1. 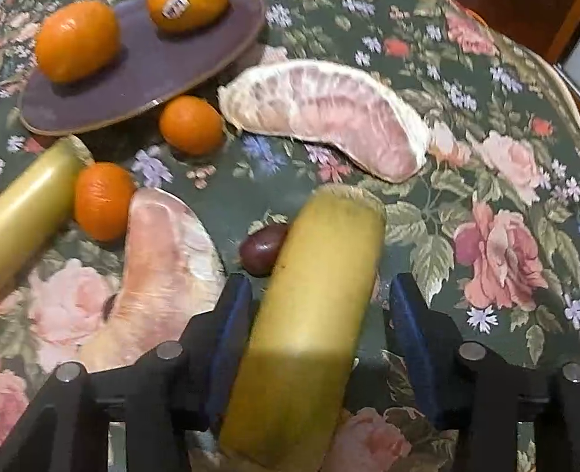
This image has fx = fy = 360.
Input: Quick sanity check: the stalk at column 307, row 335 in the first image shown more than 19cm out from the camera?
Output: no
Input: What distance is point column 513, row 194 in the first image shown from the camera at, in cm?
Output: 17cm
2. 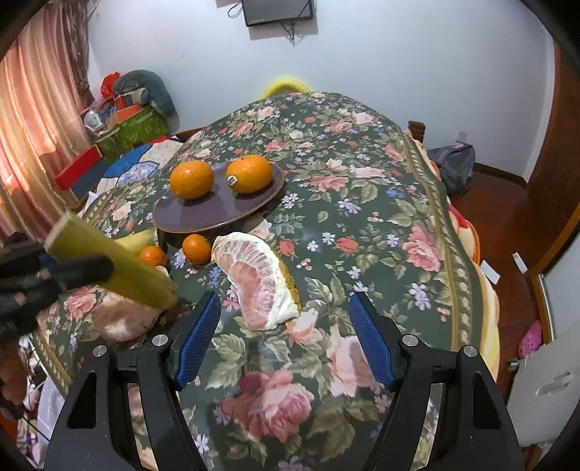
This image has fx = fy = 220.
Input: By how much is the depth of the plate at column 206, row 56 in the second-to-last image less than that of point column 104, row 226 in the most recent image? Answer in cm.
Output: 9cm
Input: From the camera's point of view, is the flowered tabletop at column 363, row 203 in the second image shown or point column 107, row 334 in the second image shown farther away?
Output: the flowered tabletop at column 363, row 203 in the second image shown
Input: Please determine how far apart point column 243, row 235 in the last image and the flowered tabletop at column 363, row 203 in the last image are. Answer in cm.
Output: 15cm
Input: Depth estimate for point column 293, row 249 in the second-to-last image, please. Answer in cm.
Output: 12cm
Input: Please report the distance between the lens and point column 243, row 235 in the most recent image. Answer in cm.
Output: 22cm
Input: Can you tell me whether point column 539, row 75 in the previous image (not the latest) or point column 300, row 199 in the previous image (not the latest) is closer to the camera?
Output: point column 300, row 199 in the previous image (not the latest)
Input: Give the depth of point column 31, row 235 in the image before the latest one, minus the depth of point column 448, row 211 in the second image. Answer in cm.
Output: -14cm
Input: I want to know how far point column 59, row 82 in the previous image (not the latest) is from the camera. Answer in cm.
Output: 20cm
